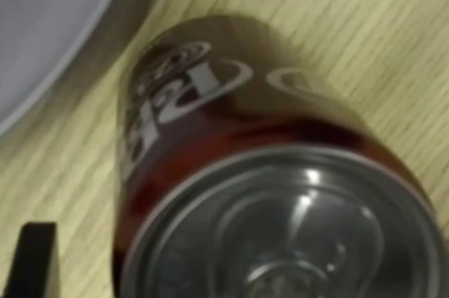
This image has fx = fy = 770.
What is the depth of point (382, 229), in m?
0.126
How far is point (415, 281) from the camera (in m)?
0.130
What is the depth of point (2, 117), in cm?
21.3
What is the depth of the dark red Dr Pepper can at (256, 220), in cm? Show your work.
Real size ≈ 5.4 cm
Edge pixels: (117, 214), (439, 229)
Size in the image = √((439 - 117)² + (229 - 214)²) = 322 px
Distance = focal length × real size / size in the image = 770 × 5.4 / 322 = 12.9 cm
